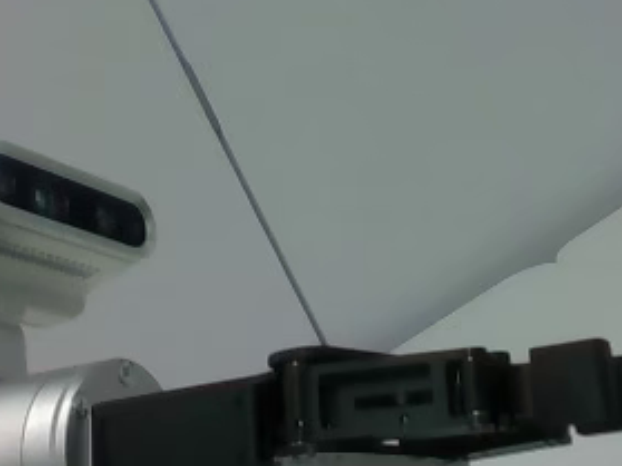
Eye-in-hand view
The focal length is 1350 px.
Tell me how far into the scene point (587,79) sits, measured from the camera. That's 973 mm.
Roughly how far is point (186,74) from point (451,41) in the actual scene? 191 mm or so.
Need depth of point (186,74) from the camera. Somewhere near 874 mm.
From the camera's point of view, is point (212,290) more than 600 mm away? yes
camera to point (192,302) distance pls Around 896 mm.
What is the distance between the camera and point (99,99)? About 857 mm.
